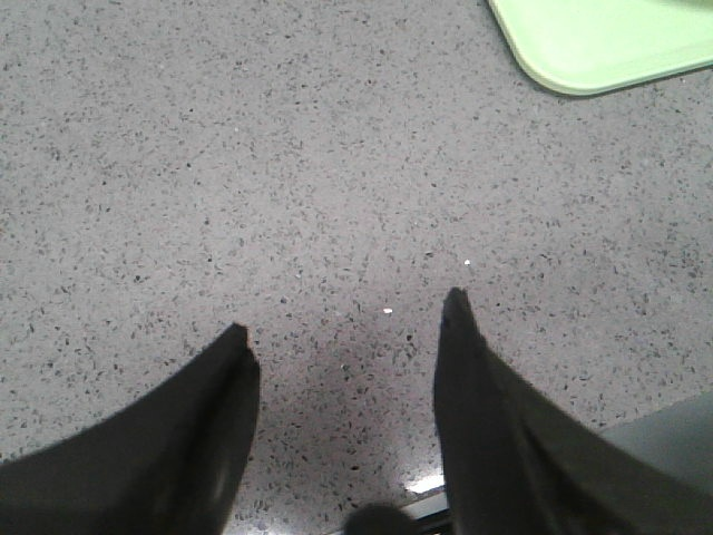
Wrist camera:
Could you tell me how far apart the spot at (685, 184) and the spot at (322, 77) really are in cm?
Looks like 19.6 centimeters.
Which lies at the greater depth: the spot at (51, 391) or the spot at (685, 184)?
My answer is the spot at (685, 184).
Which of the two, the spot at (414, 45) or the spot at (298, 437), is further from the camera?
The spot at (414, 45) is further away.
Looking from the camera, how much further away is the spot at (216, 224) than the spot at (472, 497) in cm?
16.8 centimeters more distance.
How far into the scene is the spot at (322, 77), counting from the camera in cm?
It's about 29.8 centimeters away.
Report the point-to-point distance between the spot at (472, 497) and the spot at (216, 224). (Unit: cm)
19.7 centimeters or so.
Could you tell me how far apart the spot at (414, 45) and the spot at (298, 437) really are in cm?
Straight line: 21.5 centimeters.
